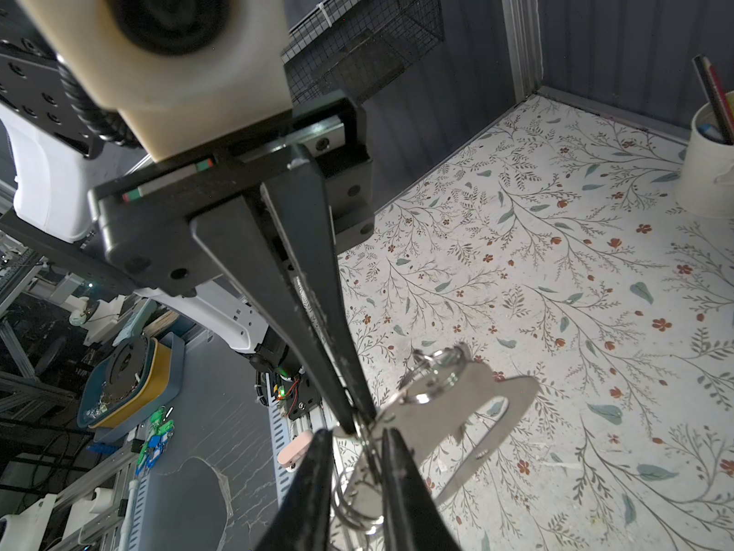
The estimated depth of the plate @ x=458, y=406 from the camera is 3.9 inches.
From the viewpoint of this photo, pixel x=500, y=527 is 14.5 inches away.
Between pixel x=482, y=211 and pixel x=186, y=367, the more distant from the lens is pixel x=186, y=367.
